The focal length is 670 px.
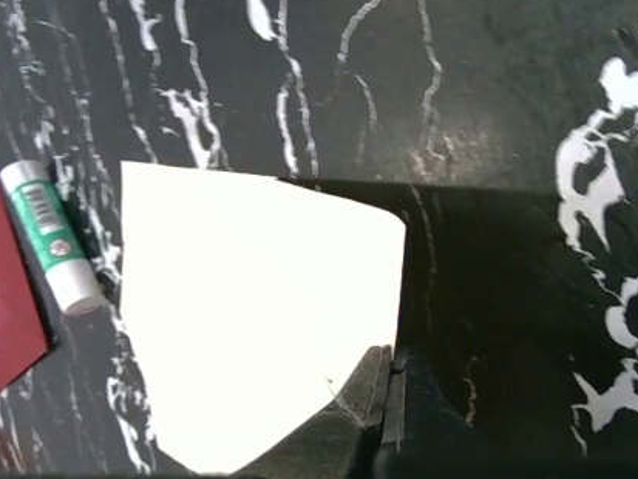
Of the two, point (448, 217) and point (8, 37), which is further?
point (8, 37)

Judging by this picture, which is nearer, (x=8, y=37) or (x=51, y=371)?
(x=8, y=37)

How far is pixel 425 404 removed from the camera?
10.2 centimetres

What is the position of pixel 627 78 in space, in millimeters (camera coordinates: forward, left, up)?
(134, -65, 34)

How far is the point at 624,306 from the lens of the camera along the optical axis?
0.142m

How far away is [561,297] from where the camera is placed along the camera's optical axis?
0.505 ft

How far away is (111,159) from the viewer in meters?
0.316

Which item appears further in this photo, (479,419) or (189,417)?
(189,417)

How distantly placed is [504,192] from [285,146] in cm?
8.5

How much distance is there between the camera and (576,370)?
0.504 feet

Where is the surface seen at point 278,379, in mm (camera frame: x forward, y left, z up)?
(234, 13, -48)

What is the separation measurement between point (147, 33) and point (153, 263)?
9.0cm

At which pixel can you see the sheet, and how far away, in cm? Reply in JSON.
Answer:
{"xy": [234, 320], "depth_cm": 25.0}

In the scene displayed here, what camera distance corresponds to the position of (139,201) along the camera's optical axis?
295mm

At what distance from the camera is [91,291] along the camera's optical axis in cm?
33.9

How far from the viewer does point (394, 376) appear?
0.120 meters

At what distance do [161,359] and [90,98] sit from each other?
0.120 metres

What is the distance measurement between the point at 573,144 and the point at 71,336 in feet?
1.052
